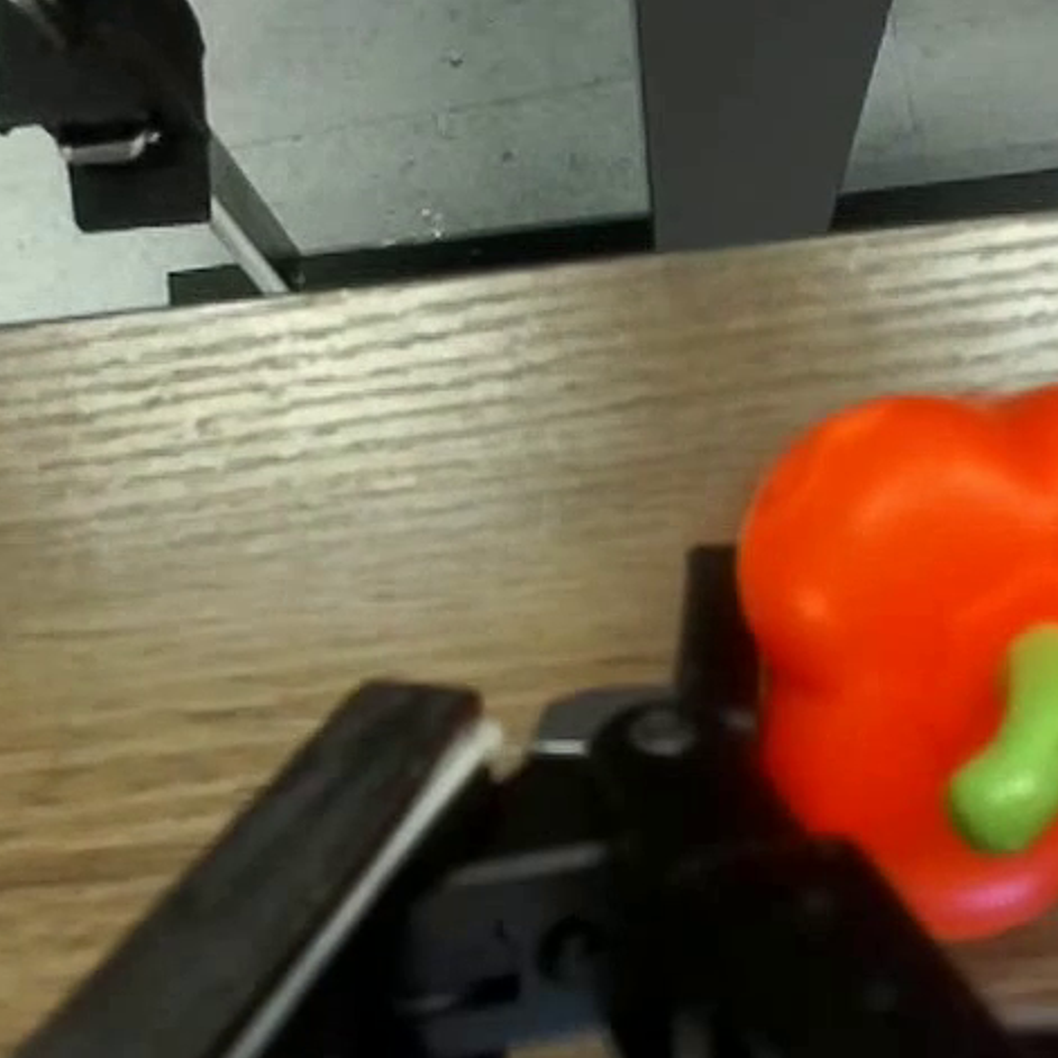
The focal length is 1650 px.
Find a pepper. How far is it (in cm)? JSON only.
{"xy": [1007, 564], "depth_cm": 13.4}
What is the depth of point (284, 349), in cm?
20.2
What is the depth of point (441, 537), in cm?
19.8
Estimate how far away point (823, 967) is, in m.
0.094
